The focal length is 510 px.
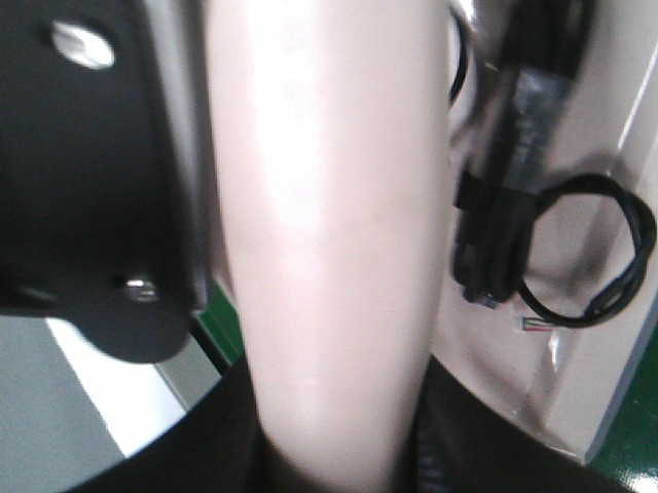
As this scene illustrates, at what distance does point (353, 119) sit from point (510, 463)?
48 mm

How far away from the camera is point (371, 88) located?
6.8 centimetres

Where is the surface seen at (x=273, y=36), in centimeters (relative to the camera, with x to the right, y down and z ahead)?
(-0.7, -2.5, 6.6)

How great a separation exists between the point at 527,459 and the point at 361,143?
46 mm

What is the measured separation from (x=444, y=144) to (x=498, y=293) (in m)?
0.131

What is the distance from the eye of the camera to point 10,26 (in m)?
0.066

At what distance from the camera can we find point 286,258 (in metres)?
0.075

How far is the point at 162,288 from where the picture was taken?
4.03 inches

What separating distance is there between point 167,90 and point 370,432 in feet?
0.203

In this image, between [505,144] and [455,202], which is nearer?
[505,144]

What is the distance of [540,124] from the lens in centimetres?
17.4

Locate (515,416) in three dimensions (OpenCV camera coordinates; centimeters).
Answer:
(8.0, 8.0, 21.8)

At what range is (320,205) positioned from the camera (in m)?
0.072

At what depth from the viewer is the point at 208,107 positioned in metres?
0.078

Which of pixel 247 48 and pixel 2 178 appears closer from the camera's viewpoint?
pixel 247 48

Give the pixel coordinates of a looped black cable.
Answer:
(607, 267)

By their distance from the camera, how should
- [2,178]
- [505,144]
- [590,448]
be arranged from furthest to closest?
[590,448]
[505,144]
[2,178]

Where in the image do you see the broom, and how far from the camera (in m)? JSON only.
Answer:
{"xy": [329, 339], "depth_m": 0.078}

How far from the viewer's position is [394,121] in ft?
0.232
